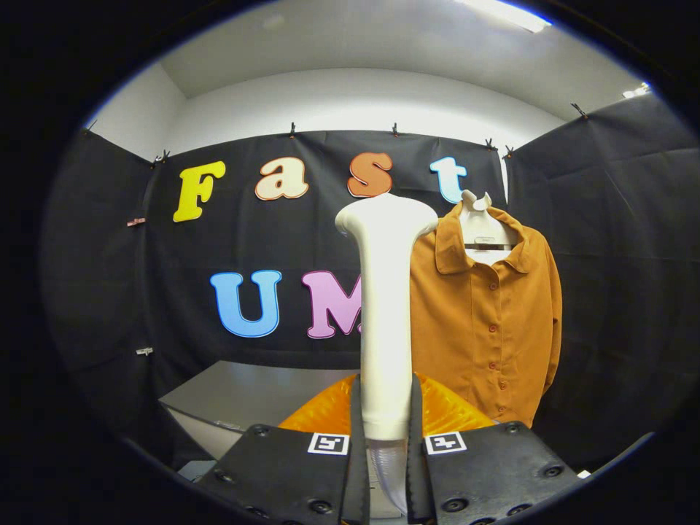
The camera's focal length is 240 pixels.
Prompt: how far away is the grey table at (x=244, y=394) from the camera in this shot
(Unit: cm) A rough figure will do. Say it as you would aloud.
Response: Forty-two centimetres.

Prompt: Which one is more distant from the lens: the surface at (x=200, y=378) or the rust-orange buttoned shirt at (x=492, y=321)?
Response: The surface at (x=200, y=378).

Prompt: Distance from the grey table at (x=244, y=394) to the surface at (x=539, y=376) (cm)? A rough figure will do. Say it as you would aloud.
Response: Sixty-nine centimetres.

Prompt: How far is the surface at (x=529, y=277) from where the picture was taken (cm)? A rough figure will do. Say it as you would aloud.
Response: Forty-one centimetres.

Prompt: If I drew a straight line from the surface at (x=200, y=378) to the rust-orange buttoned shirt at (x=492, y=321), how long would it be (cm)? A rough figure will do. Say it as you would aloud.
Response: Seventy-two centimetres.

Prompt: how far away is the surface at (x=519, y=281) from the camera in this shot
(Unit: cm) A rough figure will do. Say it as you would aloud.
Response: Forty-one centimetres.

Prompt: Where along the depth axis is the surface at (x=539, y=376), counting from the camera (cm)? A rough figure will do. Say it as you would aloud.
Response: Thirty-six centimetres.

